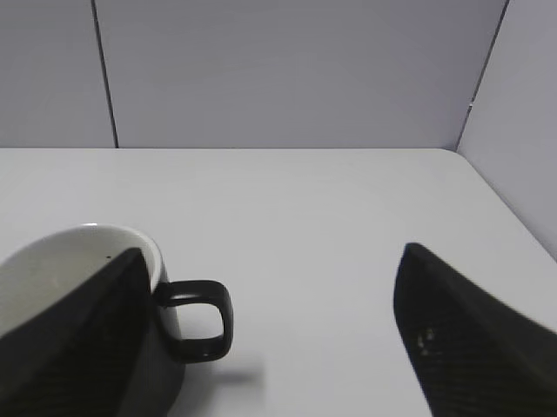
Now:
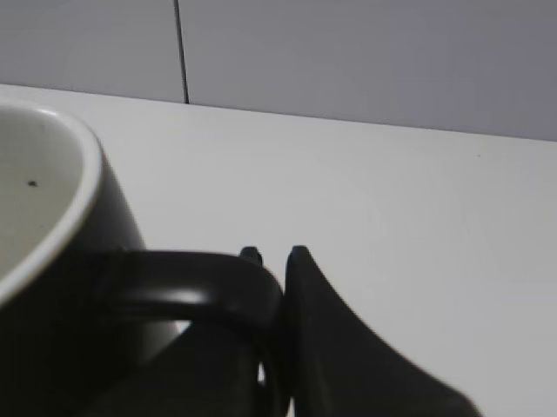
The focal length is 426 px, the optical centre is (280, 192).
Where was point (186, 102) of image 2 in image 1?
[116, 146]
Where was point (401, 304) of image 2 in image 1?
[306, 271]
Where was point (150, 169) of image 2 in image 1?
[100, 204]
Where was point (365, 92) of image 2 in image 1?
[264, 126]
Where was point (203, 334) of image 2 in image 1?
on the gripper
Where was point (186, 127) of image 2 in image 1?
[122, 167]
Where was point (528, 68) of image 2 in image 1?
[374, 99]
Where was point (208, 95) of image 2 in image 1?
[135, 139]
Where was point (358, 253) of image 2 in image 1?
[273, 243]
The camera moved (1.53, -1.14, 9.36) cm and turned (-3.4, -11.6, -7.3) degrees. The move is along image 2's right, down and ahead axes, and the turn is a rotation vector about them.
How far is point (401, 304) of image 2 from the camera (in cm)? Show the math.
Match in image 1: (306, 271)
Lens distortion: small
With the camera's turn undone = (306, 271) rotated by (3.4, 11.6, 7.3) degrees = (385, 255)
Shift in y = 255 - 304 = -49 px
Pixels from centre = 255 - 192 = 63 px
Depth = (focal length × move down - pixels from centre × move ahead) / shift = (426 × (-1.14) - 63 × 9.36) / (-49) = (-485.64 - 589.68) / (-49) = -1075.32 / (-49) = 21.9 cm
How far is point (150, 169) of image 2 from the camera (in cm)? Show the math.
Match in image 1: (100, 204)
Lens distortion: small
With the camera's turn undone = (100, 204) rotated by (3.4, 11.6, 7.3) degrees = (196, 162)
Shift in x = 196 - 150 = 46 px
Pixels from centre = 196 - 280 = -84 px
Depth = (focal length × move right - pixels from centre × move ahead) / shift = (426 × 1.53 - (-84) × 9.36) / 46 = (651.78 - (-786.24)) / 46 = 1438.02 / 46 = 31.3 cm
